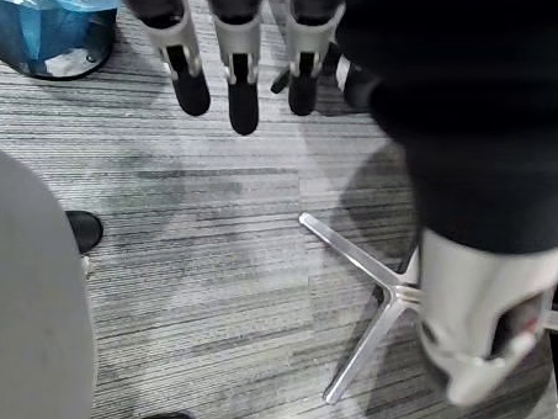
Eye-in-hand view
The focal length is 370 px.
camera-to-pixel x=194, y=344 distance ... 58.0 centimeters
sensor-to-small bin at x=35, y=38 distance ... 43.1 centimeters
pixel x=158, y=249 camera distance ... 56.6 centimeters
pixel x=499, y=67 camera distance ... 4.5 centimeters
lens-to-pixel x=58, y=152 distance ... 52.1 centimeters
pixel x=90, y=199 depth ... 53.2 centimeters
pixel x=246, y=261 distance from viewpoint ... 62.2 centimeters
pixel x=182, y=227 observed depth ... 58.3 centimeters
